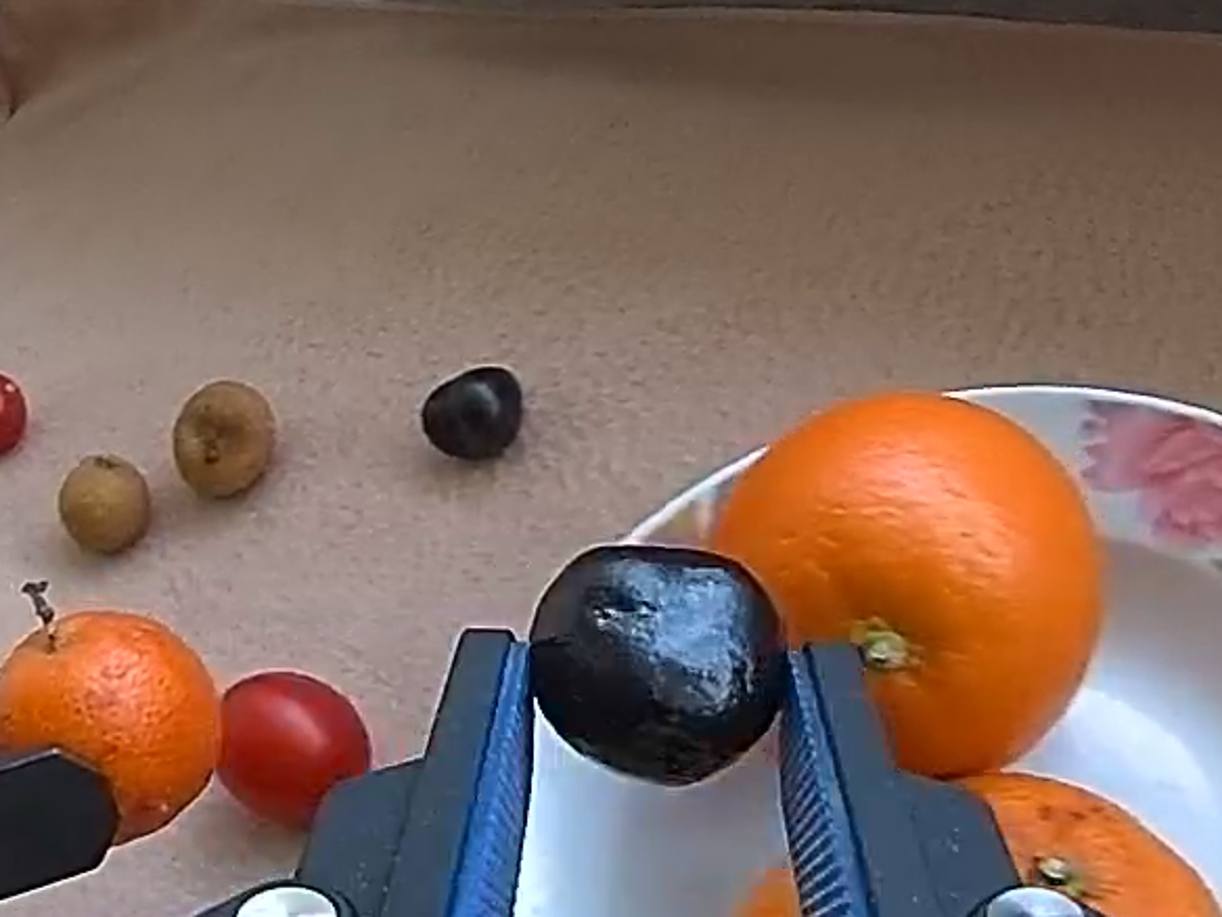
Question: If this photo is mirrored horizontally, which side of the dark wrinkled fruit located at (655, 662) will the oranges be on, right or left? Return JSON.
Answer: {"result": "left"}

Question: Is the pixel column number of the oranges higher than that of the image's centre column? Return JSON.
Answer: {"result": "yes"}

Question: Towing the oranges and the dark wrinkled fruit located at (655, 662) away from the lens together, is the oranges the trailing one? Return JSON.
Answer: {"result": "no"}

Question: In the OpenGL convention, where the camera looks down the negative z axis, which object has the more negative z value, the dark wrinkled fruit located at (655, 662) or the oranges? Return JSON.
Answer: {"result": "the oranges"}

